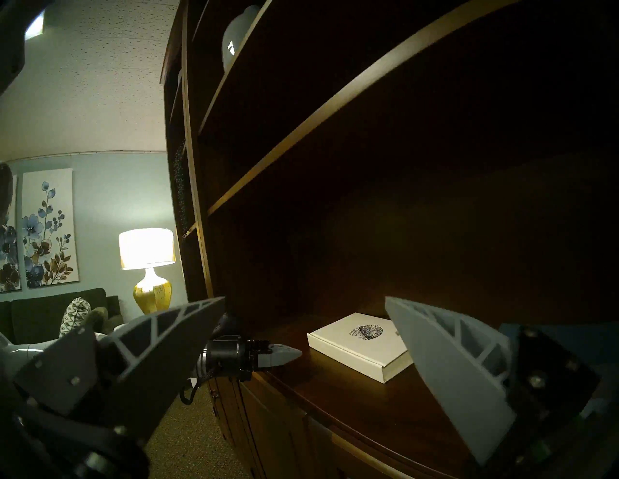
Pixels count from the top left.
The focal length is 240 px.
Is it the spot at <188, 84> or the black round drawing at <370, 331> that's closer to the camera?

The black round drawing at <370, 331>.

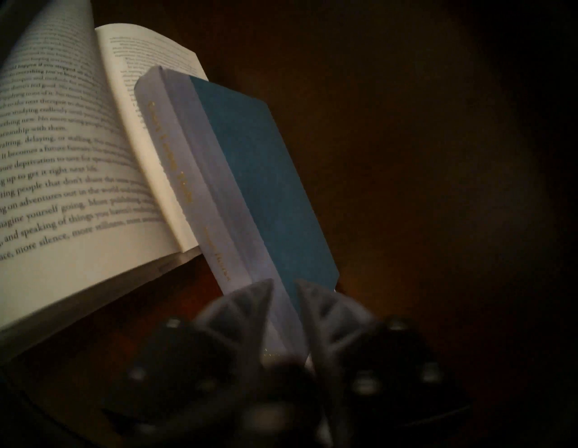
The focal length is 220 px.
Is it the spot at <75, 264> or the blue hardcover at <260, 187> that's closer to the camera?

The spot at <75, 264>.

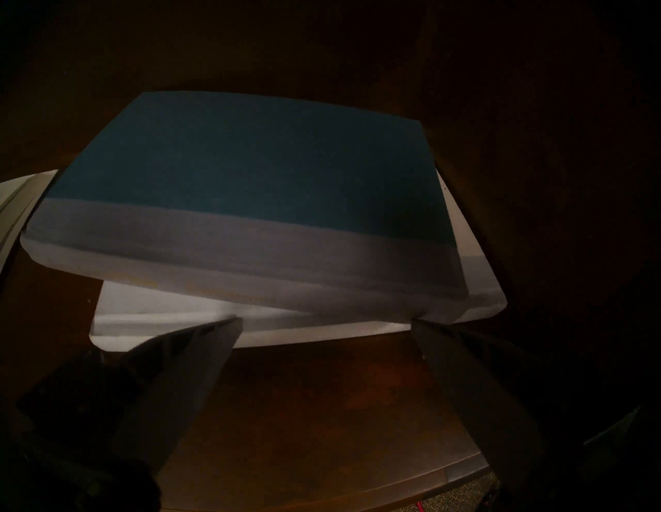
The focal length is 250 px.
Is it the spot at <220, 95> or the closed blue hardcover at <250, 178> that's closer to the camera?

The closed blue hardcover at <250, 178>.

